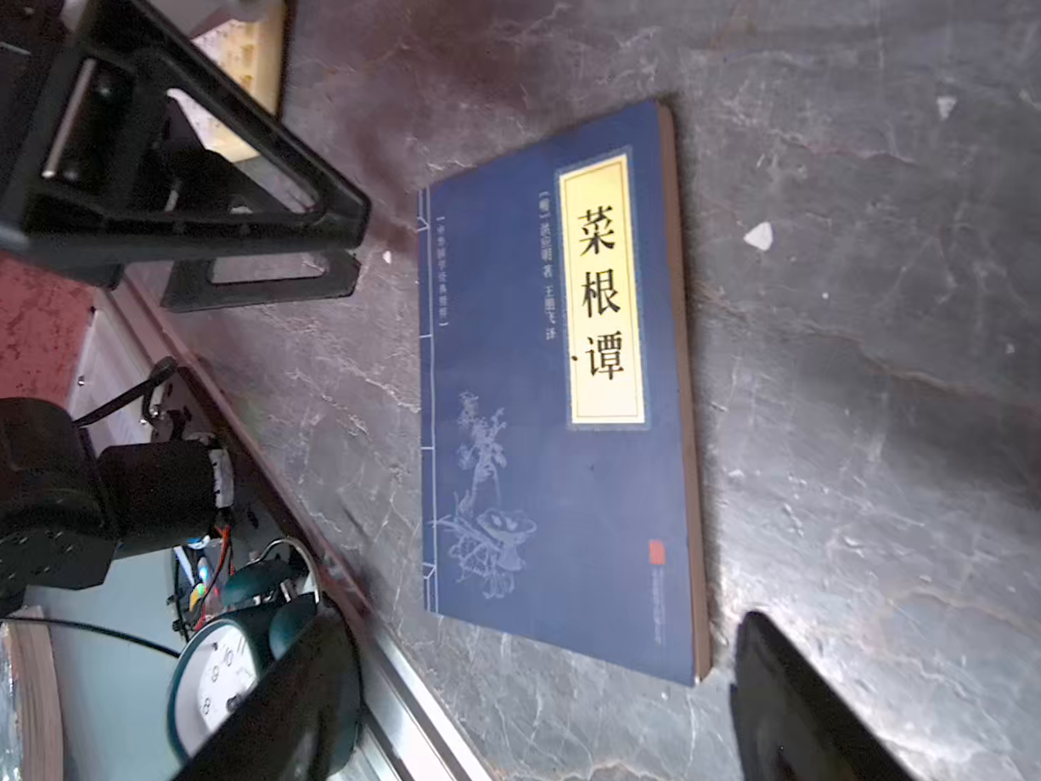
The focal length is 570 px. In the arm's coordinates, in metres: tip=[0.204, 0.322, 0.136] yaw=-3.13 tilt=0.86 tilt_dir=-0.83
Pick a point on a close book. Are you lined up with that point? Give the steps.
Close book: at (559, 451)
Where the gripper would land if lowered straight down: (756, 538)
Offset right in the picture ≈ -0.071 m
Offset up in the picture ≈ 0.024 m
Picture right, in the arm's axes = (cos(yaw), sin(yaw)) = (cos(-3.13), sin(-3.13)) = (-1.000, -0.012)
Picture up, in the arm's axes = (-sin(yaw), cos(yaw)) = (0.012, -1.000)
Move = offset right × picture right + offset up × picture up = -0.071 × (-1.000, -0.012) + 0.024 × (0.012, -1.000) = (0.071, -0.023) m
Goal = tip + move = (0.204, 0.322) + (0.071, -0.023) = (0.275, 0.299) m
Length of the move = √(0.071² + (-0.023)²) = 0.075 m
Lined up (within 0.02 m)? 0.075 ≥ 0.02, so no
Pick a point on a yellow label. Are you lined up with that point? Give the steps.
Yellow label: at (599, 239)
Where the gripper would land if lowered straight down: (756, 538)
Offset right in the picture ≈ -0.049 m
Offset up in the picture ≈ 0.100 m
Picture right, in the arm's axes = (cos(yaw), sin(yaw)) = (cos(-3.13), sin(-3.13)) = (-1.000, -0.012)
Picture up, in the arm's axes = (-sin(yaw), cos(yaw)) = (0.012, -1.000)
Move = offset right × picture right + offset up × picture up = -0.049 × (-1.000, -0.012) + 0.100 × (0.012, -1.000) = (0.050, -0.099) m
Goal = tip + move = (0.204, 0.322) + (0.050, -0.099) = (0.254, 0.223) m
Length of the move = √(0.050² + (-0.099)²) = 0.111 m
Lined up (within 0.02 m)? 0.111 ≥ 0.02, so no
